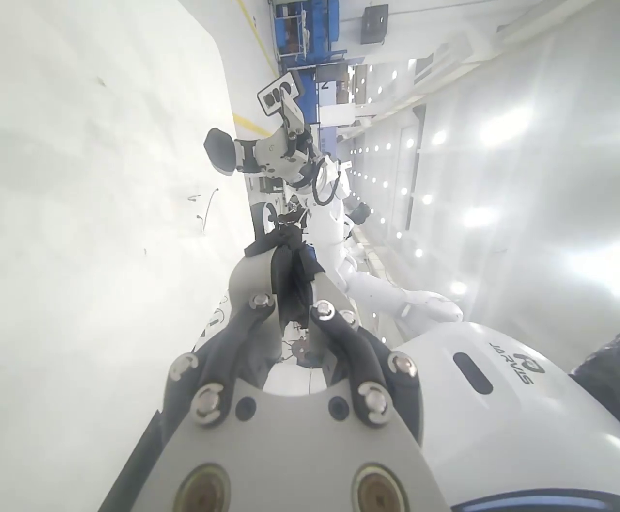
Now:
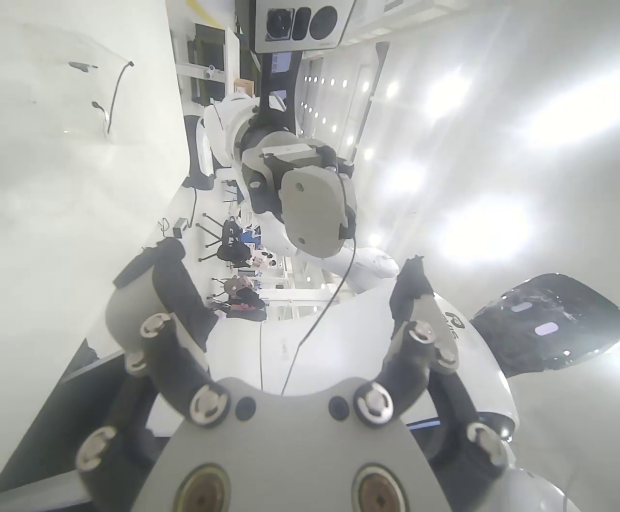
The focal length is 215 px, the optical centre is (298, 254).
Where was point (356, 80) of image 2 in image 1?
[399, 140]
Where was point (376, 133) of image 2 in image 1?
[431, 179]
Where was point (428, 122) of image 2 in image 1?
[492, 157]
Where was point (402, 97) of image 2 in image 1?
[452, 142]
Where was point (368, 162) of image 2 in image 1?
[429, 206]
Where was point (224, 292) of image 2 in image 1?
[292, 354]
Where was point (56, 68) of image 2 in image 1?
[181, 203]
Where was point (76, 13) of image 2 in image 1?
[192, 173]
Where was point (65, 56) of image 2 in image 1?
[185, 195]
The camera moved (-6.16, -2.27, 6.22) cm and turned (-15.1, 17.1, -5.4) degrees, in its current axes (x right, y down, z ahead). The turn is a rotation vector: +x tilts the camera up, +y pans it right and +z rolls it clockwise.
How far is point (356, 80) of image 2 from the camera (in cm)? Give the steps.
Match in image 1: (399, 140)
Lens distortion: small
Without the rotation = (399, 140) rotated by (15.1, -17.1, 5.4) degrees = (353, 80)
Parallax in x = 353 - 356 = -3 px, too small to triangulate
Depth by eye ≈ 538.6 cm
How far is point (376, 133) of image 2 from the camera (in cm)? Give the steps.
Match in image 1: (431, 179)
Lens distortion: small
Without the rotation = (431, 179) rotated by (15.1, -17.1, 5.4) degrees = (373, 134)
Parallax in x = 373 - 376 = -3 px, too small to triangulate
Depth by eye ≈ 505.2 cm
